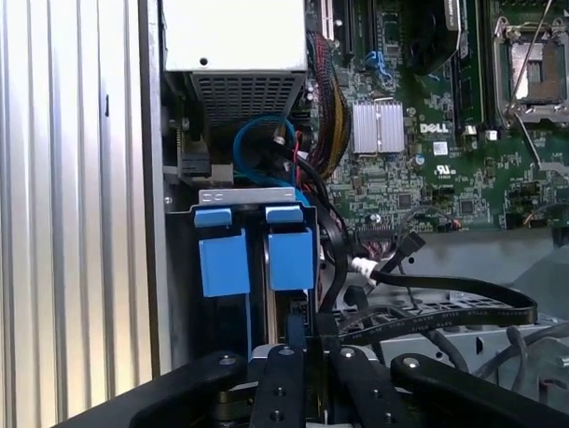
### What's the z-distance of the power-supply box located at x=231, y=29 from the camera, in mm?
160

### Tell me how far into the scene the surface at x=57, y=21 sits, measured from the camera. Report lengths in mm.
308

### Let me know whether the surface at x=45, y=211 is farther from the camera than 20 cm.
Yes

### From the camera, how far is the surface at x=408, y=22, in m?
0.313

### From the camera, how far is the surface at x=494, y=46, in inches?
13.0

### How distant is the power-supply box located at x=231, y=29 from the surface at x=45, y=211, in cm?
24.1

